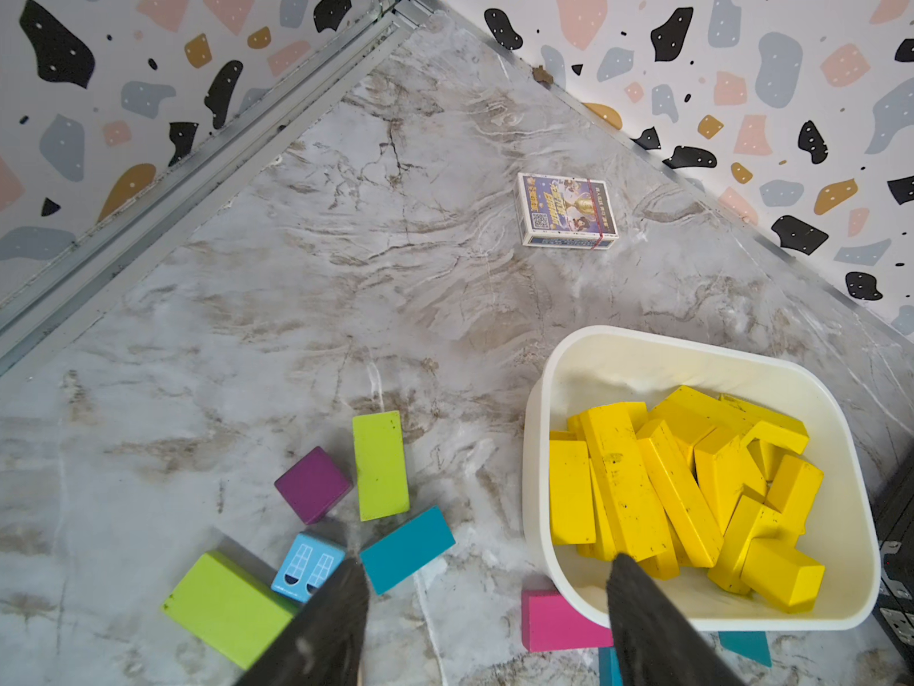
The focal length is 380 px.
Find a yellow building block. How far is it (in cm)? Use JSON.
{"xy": [782, 575], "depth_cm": 23.4}
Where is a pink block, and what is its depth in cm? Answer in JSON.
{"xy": [554, 627], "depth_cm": 23.5}
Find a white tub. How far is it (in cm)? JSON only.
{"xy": [607, 365], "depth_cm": 28.7}
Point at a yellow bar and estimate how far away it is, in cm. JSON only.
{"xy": [569, 463], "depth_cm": 24.9}
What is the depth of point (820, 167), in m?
0.377
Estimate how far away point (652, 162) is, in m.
0.423
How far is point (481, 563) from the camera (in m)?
0.248
